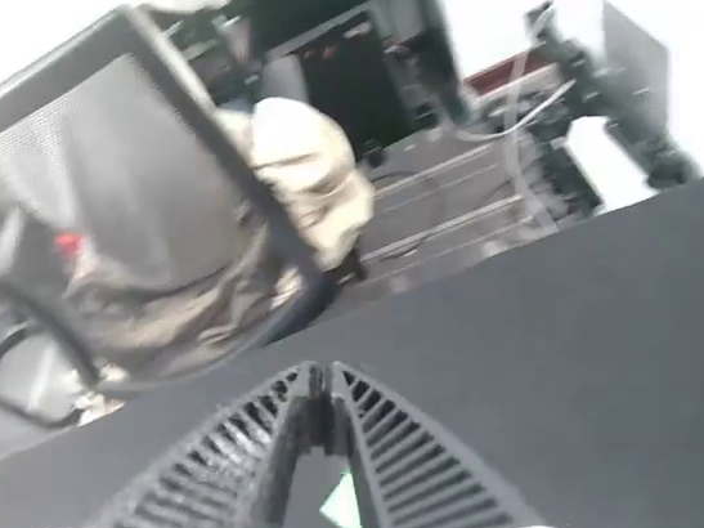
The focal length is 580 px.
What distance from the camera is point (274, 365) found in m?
0.485

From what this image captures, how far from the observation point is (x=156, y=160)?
0.720m

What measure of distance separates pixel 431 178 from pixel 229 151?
85.3cm

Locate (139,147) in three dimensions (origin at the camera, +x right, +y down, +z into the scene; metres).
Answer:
(-0.253, -0.139, 0.701)

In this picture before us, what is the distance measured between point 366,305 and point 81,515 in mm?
295

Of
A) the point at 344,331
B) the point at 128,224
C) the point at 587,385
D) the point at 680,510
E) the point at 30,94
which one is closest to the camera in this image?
the point at 680,510

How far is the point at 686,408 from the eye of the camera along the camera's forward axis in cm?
33.0

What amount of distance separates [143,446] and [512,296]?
1.090ft

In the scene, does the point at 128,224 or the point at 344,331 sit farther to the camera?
the point at 128,224

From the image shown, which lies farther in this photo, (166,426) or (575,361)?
(166,426)

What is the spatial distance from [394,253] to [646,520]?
1129 mm

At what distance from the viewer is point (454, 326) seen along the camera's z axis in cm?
42.9

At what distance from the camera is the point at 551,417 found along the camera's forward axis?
0.361 meters

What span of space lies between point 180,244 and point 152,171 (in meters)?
0.128

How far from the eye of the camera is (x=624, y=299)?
38.2cm

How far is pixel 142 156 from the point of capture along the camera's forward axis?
711 millimetres

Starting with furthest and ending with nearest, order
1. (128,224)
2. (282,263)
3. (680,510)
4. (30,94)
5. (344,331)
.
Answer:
1. (282,263)
2. (128,224)
3. (30,94)
4. (344,331)
5. (680,510)

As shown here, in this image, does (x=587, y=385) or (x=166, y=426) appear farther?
(x=166, y=426)

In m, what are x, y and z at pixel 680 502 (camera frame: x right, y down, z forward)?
(0.173, 0.126, 0.307)

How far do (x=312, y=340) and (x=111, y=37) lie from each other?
0.386 m

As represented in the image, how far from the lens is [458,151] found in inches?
59.62

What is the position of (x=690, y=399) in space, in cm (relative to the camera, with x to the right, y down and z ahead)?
(19.2, 7.7, 33.2)

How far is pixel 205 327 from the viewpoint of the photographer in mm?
902
